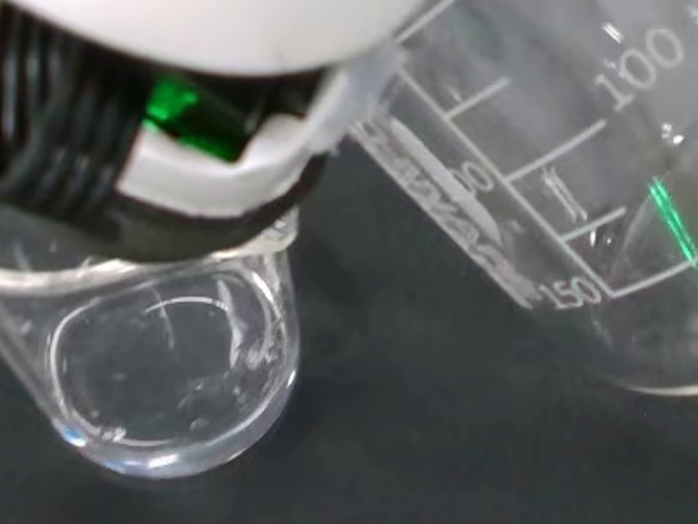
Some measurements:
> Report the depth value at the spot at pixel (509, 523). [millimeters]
251 millimeters.
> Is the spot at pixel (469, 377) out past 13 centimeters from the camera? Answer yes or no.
yes
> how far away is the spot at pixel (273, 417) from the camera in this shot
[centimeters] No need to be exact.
Somewhere near 27 centimeters.
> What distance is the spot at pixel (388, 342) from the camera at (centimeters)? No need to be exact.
About 28 centimeters from the camera.
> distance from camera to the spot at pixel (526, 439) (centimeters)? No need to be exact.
Around 26 centimeters.
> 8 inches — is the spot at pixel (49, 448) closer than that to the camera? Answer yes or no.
no
